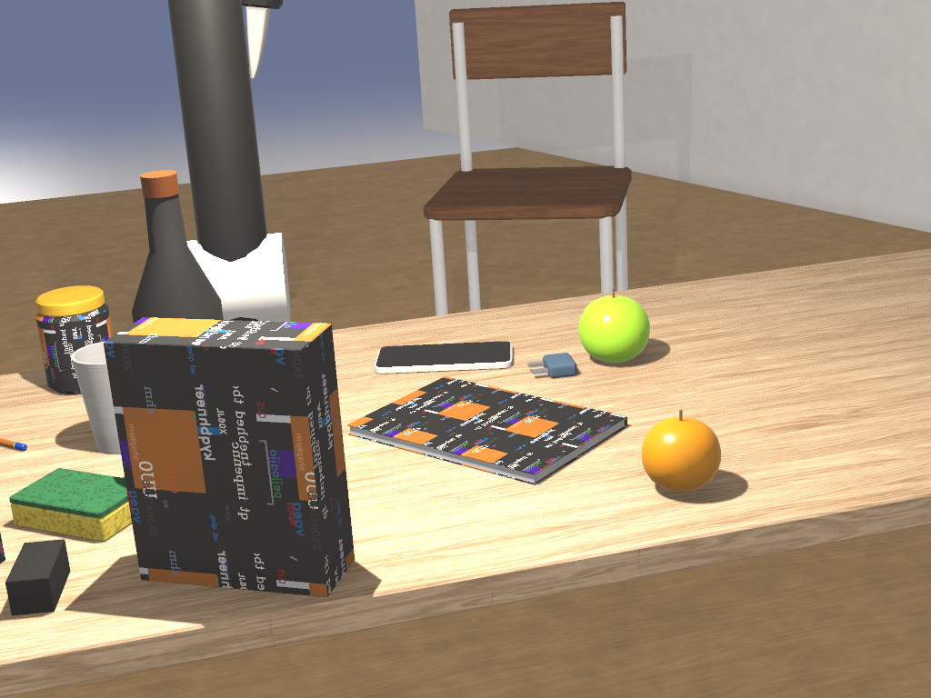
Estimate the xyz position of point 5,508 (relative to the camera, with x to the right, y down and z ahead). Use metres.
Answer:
(-0.421, 0.146, 1.216)

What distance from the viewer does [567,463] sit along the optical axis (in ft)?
4.046

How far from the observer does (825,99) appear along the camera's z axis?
14.588 feet

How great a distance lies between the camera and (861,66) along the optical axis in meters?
4.293

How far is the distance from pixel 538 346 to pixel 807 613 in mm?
853

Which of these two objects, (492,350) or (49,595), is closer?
(49,595)

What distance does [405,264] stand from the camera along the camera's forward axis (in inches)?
166.79

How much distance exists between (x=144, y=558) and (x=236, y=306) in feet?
1.185

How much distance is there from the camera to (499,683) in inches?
78.50

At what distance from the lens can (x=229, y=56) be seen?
1.301m

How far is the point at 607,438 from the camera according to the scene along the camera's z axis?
1.283 meters

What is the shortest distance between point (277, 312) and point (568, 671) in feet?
2.961

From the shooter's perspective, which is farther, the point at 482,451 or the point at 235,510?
the point at 482,451

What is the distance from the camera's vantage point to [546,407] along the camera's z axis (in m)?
1.339

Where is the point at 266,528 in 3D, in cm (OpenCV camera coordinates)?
(-15.2, 13.8, 102.0)

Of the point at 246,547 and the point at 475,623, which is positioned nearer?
the point at 246,547

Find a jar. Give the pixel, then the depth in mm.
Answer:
(70, 331), 1461 mm

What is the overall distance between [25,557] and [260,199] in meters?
0.462
